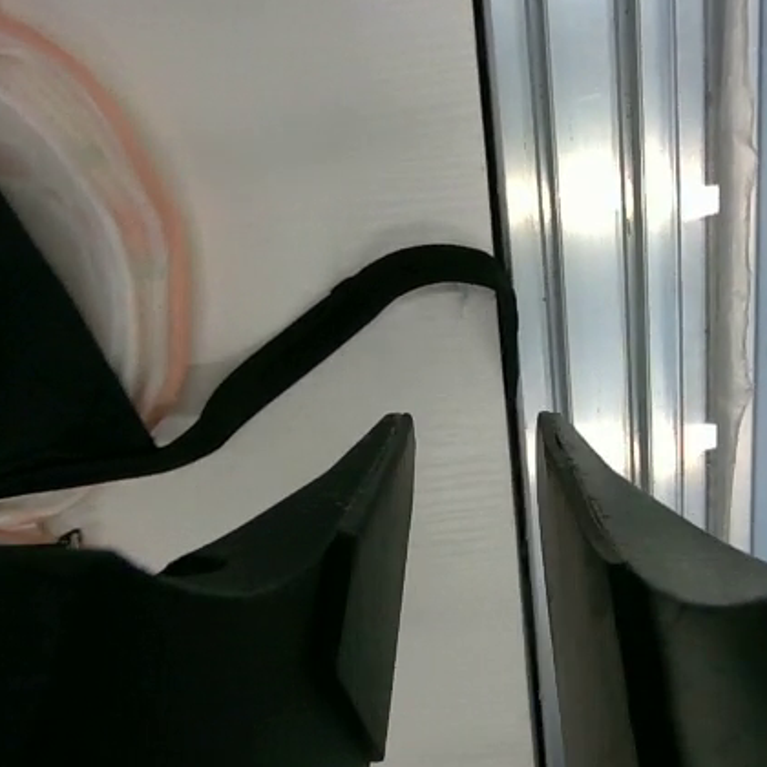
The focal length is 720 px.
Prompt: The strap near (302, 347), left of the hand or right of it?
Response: left

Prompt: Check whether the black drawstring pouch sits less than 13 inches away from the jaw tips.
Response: yes

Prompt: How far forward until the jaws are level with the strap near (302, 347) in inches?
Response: 3.2 inches

